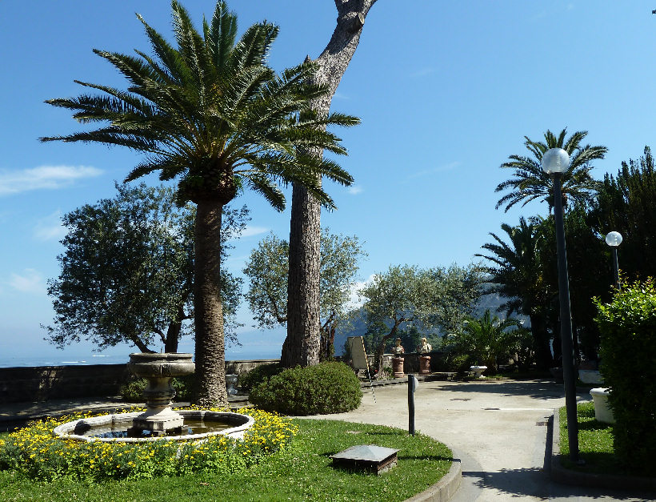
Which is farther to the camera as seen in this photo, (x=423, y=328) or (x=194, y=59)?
(x=423, y=328)

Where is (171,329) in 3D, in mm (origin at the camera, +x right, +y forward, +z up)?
(-6456, 20812, -3236)

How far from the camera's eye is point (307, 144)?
13680 millimetres

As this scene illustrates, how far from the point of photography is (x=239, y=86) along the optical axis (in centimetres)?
1202

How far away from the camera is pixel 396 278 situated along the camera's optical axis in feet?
104

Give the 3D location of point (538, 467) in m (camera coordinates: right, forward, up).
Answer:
(2.98, 7.16, -3.08)

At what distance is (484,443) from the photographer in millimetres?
9016

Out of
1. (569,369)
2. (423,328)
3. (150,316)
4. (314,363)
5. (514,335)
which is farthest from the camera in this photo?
(423,328)

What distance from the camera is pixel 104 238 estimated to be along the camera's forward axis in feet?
61.2

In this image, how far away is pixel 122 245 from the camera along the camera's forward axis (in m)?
18.9

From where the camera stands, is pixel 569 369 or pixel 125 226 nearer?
pixel 569 369

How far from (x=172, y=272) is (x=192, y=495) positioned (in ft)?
49.3

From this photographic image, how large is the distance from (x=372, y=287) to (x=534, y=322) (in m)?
9.69

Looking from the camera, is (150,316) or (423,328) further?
(423,328)

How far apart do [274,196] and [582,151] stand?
22084 mm

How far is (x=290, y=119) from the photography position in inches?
558

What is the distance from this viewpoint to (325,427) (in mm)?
10062

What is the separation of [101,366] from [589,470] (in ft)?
53.6

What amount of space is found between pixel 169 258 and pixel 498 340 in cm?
1641

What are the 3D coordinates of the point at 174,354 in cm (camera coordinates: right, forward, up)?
(-242, 794, -162)

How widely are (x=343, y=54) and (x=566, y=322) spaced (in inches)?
572

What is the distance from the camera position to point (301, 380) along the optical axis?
1292 cm

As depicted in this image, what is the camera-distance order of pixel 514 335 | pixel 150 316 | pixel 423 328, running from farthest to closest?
pixel 423 328, pixel 514 335, pixel 150 316
